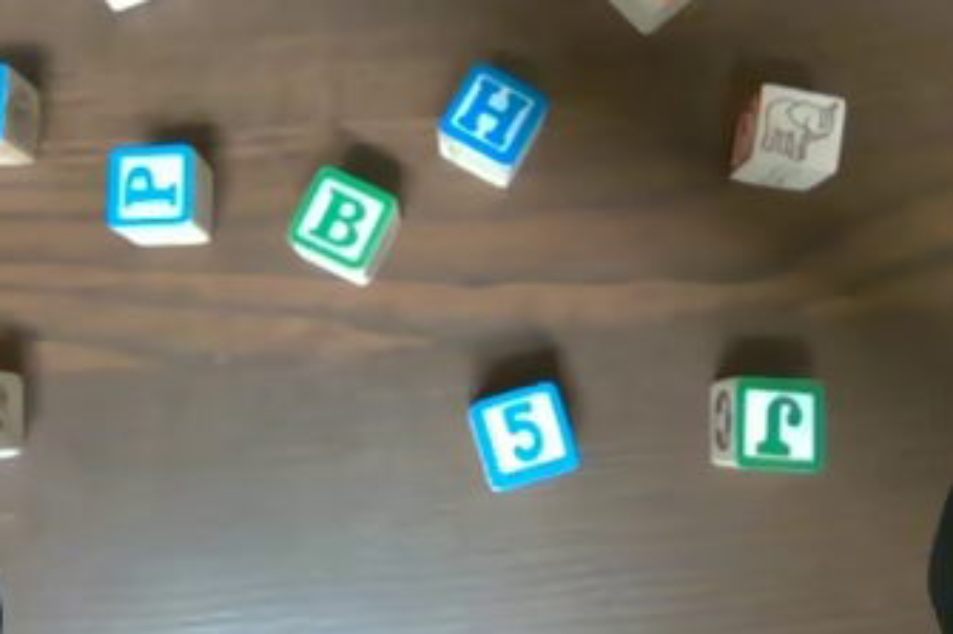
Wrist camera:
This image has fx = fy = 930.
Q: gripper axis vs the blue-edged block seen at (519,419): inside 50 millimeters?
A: Nope.
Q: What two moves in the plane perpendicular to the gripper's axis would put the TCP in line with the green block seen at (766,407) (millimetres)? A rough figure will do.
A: Right 109 millimeters, down 104 millimeters.
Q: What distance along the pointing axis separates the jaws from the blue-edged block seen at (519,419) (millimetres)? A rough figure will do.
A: 189 millimeters.
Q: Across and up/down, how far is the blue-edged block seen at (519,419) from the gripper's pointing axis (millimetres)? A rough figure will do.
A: Right 26 millimeters, down 107 millimeters.
